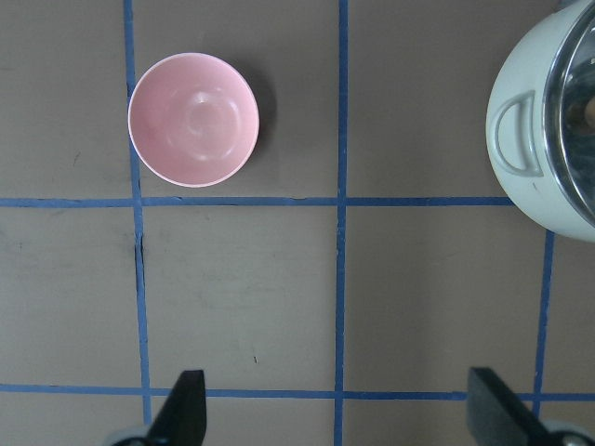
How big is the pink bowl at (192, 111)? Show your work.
Physical size ~ 13.3 cm
Edges: (193, 53), (193, 186)
Size in pixels = 186 - 53 = 133 px
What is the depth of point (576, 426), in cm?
51.8
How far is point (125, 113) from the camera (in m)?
0.49
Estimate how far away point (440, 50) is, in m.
0.47
